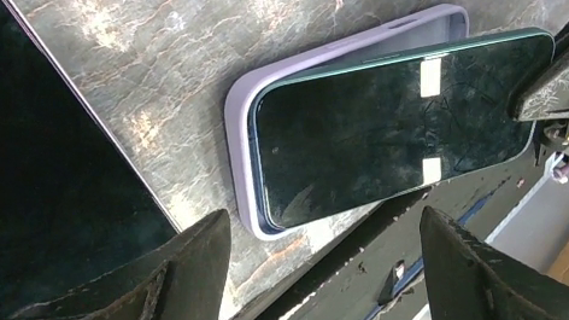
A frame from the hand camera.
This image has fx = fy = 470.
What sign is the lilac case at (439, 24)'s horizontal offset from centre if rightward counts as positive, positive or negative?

Positive.

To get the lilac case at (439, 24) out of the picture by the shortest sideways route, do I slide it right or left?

Right.

